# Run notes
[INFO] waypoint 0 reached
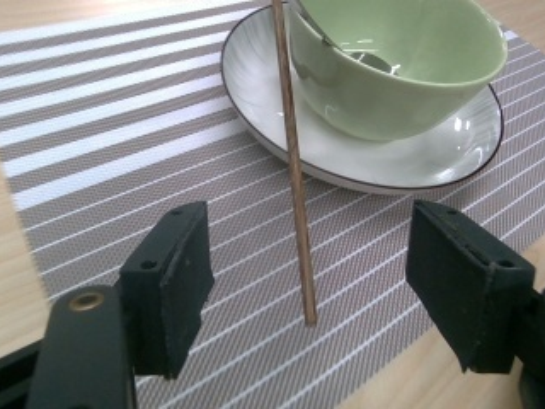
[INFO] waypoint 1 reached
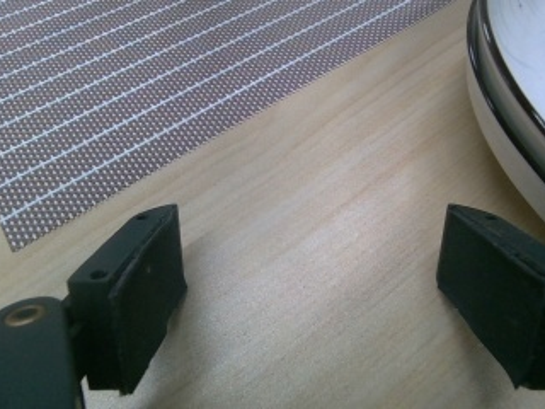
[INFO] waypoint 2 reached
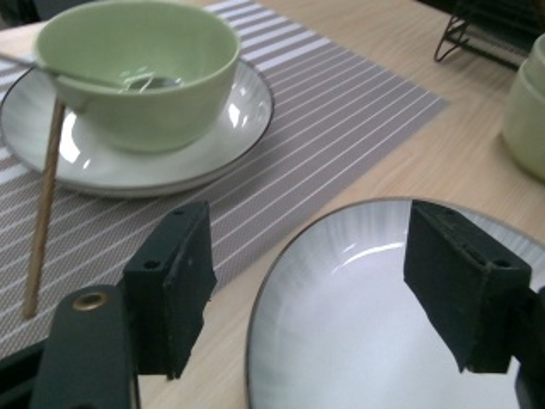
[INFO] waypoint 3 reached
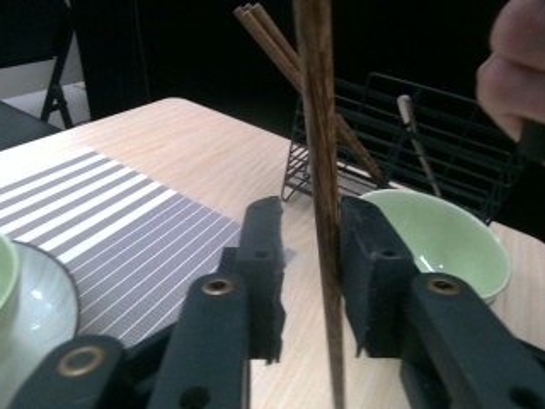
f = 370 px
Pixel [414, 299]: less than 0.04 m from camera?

No.

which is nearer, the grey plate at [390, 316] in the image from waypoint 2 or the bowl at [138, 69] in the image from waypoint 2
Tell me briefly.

the grey plate

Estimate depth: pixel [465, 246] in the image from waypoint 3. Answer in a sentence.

It's about 0.304 m away.

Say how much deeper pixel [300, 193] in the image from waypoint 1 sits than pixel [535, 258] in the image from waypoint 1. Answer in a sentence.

Pixel [300, 193] in the image from waypoint 1 is farther by 0.053 m.

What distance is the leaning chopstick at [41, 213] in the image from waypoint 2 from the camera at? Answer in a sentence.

It's about 0.180 m away.

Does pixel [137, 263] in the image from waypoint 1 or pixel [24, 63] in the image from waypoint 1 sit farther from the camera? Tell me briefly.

Looks like pixel [24, 63] in the image from waypoint 1.

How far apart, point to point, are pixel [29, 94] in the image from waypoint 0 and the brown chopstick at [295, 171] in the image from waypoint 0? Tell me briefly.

Close to 0.172 m.

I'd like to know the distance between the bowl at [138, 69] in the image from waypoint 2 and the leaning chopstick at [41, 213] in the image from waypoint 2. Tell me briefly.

Roughly 0.150 m in a straight line.

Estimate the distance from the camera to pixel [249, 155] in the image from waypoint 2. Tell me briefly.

Depth: 0.278 m.

